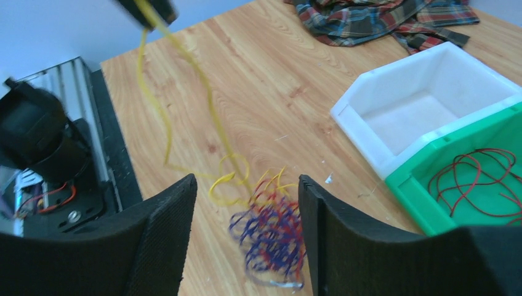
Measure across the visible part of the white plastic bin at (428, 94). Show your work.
True span ≈ 18.7 cm
Opposite edges: (350, 139), (483, 63)
Span in the image = sqrt((483 - 350)^2 + (139 - 63)^2) = 153 px
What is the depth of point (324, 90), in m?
0.439
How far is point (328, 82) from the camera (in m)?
0.450
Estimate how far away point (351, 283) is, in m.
0.068
